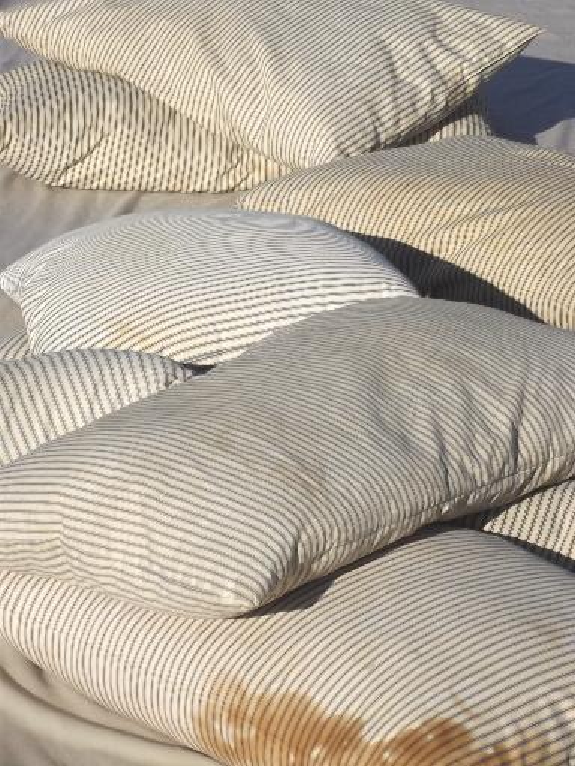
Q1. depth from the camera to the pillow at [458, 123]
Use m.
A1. Roughly 2.91 metres.

